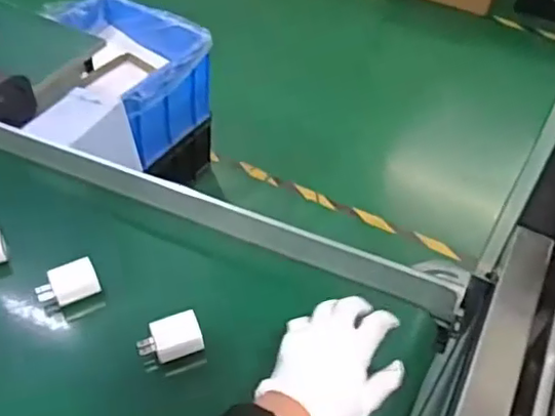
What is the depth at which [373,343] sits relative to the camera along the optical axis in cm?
50.5

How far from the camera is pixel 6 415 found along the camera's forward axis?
0.708 meters

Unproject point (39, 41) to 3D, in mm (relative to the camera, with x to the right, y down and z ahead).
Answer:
(-538, -378, 1398)

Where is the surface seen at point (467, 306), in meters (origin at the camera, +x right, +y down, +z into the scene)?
(0.217, 0.113, 0.679)

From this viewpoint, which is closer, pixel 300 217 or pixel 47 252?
pixel 47 252

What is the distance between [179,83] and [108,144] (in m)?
0.943

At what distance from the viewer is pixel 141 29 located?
2.086 m

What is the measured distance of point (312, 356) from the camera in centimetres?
50.0

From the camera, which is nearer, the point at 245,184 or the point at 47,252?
the point at 47,252

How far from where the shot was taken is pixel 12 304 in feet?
2.415

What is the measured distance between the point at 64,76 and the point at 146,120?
454mm

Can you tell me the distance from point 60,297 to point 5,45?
0.893 meters

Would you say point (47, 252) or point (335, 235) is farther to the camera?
point (335, 235)

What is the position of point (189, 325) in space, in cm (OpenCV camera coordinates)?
(-9.2, 12.3, 63.6)

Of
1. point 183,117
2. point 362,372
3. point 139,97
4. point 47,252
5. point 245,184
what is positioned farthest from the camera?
point 245,184

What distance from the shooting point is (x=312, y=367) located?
49.0cm

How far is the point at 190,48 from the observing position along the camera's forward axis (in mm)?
1864

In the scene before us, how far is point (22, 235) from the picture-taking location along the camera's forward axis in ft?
2.597

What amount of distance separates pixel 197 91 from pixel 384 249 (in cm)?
80.1

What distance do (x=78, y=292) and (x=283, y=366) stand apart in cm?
30.8

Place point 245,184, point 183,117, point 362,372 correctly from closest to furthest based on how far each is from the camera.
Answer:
point 362,372, point 183,117, point 245,184

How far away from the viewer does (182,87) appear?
1.885m

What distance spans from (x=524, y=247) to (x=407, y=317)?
0.147m
